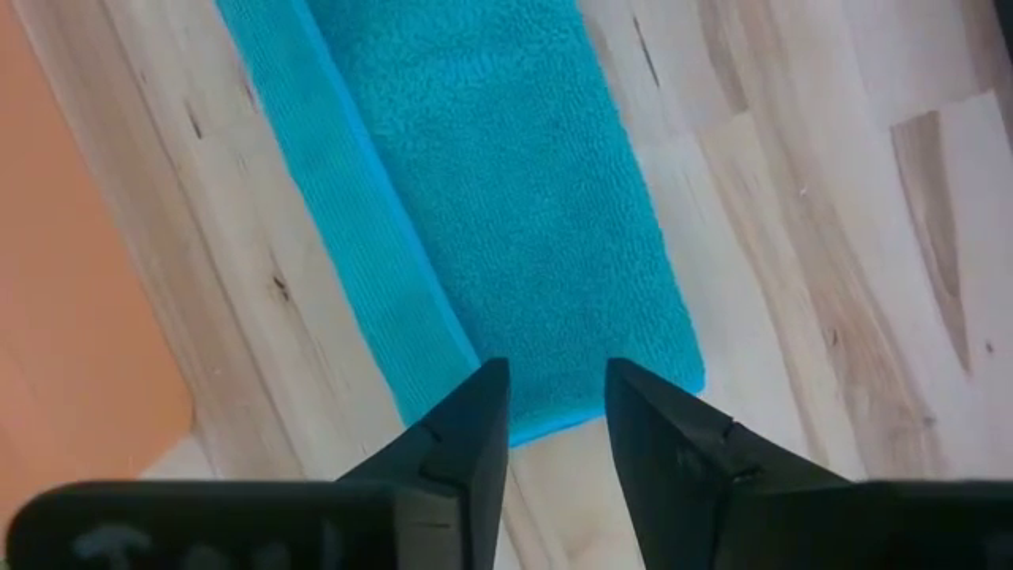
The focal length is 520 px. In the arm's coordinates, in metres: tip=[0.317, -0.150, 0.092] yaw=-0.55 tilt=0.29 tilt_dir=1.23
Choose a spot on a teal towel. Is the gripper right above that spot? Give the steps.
Teal towel: pixel (437, 103)
Spot straight below the gripper: (550, 314)
Gap right in the picture ≈ -0.045 m
Gap up in the picture ≈ 0.083 m
Picture right, in the arm's axes = (cos(yaw), sin(yaw)) = (cos(-0.55), sin(-0.55)) = (0.853, -0.523)
Picture up, in the arm's axes = (-sin(yaw), cos(yaw)) = (0.523, 0.853)
Move = gap right × picture right + gap up × picture up = -0.045 × (0.853, -0.523) + 0.083 × (0.523, 0.853) = (0.005, 0.094) m
Target = tip + move = (0.317, -0.150) + (0.005, 0.094) = (0.322, -0.056) m
Length of the move = √(0.005² + 0.094²) = 0.094 m
Lined up (within 0.02 m)? 0.094 ≥ 0.02, so no
